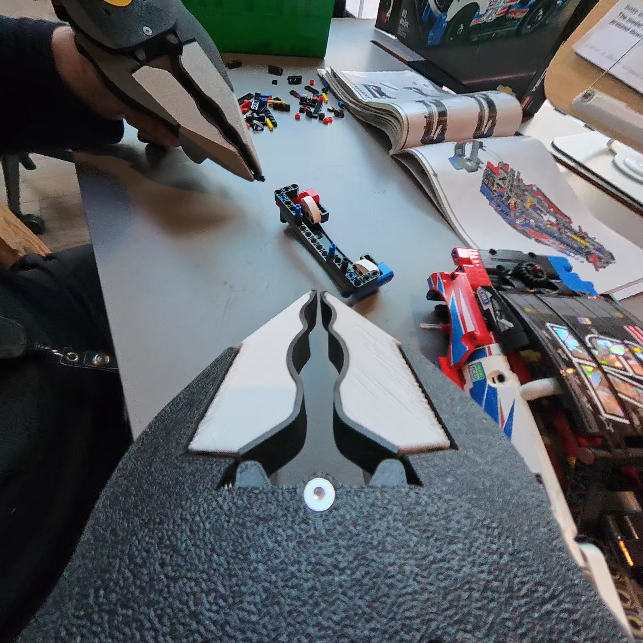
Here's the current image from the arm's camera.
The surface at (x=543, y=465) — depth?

It's about 123mm away.

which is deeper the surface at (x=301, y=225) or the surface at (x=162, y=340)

The surface at (x=301, y=225) is the more distant one.

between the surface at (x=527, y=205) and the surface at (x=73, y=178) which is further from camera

Farther: the surface at (x=73, y=178)

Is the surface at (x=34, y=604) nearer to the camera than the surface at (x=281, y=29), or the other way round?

The surface at (x=34, y=604) is the nearer one.

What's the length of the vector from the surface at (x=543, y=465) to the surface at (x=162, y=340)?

About 224mm apart.

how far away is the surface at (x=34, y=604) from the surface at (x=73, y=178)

About 1670mm, straight-line.

